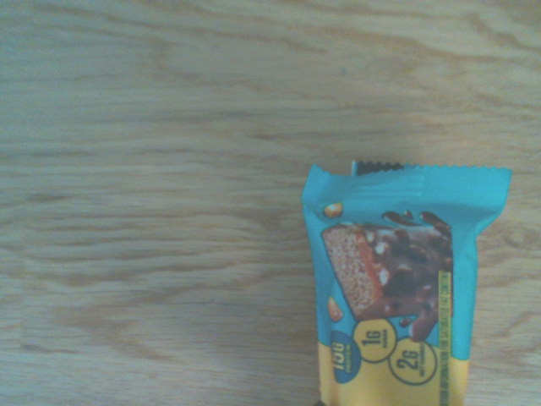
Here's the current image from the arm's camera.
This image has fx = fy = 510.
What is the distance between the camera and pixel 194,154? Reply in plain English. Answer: Measured from the camera, pixel 194,154 is 16.8cm away.
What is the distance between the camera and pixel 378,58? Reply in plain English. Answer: Measured from the camera, pixel 378,58 is 16.8cm away.
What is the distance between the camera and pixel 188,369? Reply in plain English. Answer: Measured from the camera, pixel 188,369 is 16.7cm away.
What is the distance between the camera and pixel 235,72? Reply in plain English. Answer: Measured from the camera, pixel 235,72 is 16.9cm away.
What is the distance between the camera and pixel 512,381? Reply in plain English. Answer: Measured from the camera, pixel 512,381 is 16.7cm away.
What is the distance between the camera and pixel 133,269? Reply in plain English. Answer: Measured from the camera, pixel 133,269 is 16.8cm away.
